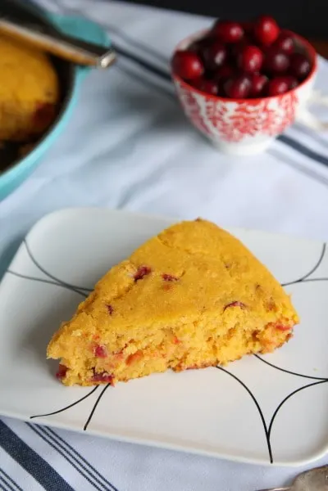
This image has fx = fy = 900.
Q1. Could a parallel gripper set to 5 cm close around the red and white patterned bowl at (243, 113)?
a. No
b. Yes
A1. a.

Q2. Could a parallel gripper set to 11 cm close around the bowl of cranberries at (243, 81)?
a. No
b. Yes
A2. b.

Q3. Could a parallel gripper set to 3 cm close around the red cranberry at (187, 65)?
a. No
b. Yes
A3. b.

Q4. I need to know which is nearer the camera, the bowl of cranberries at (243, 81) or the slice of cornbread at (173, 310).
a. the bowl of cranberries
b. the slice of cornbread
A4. b.

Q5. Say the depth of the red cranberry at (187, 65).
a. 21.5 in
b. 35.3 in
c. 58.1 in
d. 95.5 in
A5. a.

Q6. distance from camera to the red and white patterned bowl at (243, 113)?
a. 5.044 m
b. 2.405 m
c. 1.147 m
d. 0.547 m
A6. d.

